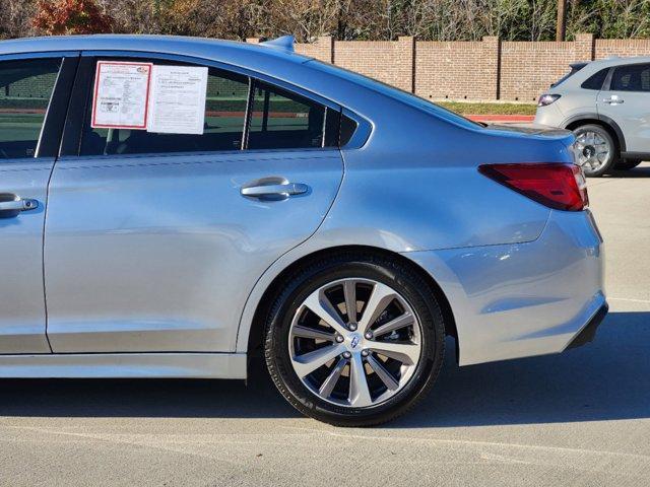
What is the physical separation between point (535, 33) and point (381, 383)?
149 ft

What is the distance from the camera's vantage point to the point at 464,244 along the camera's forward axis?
476 centimetres

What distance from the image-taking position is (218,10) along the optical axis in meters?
50.8

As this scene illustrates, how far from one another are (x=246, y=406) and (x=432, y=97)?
122ft

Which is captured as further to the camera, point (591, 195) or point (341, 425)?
point (591, 195)

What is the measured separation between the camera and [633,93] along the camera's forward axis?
49.7ft

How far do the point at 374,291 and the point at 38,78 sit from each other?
1.83m

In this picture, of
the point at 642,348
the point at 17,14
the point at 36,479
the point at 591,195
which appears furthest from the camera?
the point at 17,14

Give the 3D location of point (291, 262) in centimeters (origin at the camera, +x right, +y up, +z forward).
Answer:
(-14, -8, 474)

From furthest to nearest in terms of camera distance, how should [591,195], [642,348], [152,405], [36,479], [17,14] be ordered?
[17,14] → [591,195] → [642,348] → [152,405] → [36,479]

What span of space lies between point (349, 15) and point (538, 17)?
8.38 metres

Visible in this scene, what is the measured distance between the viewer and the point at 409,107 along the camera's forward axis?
495 cm

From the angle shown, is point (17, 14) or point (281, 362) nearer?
point (281, 362)

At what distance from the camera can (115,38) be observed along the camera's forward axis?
5.08 meters

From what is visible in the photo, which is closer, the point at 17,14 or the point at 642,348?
the point at 642,348

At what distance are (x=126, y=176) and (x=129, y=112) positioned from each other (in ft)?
1.03

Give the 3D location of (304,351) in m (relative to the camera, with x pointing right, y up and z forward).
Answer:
(-0.09, -0.48, 4.91)

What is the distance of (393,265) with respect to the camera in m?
4.80

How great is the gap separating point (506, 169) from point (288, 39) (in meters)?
1.44

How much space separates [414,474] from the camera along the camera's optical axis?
173 inches

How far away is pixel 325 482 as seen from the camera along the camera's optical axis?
430 centimetres

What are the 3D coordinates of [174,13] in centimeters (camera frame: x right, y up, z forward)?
(-685, 1045, 5038)

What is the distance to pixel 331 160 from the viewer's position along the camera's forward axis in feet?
15.8
